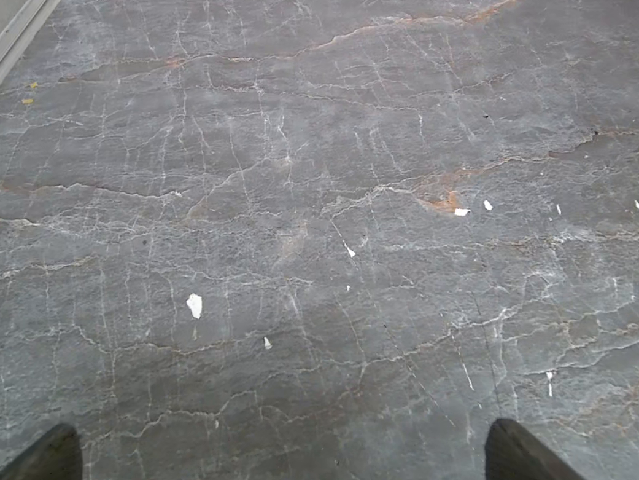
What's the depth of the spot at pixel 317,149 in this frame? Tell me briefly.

Depth: 21.9 cm.

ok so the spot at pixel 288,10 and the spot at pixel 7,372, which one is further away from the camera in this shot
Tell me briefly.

My answer is the spot at pixel 288,10.

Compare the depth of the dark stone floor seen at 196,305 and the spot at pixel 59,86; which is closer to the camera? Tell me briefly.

That would be the dark stone floor seen at 196,305.

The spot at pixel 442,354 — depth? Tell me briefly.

Looks like 16.8 cm.

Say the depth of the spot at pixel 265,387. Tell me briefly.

The camera is 15.6 cm from the spot at pixel 265,387.

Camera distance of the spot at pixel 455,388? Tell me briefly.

I'd estimate 16.2 cm.

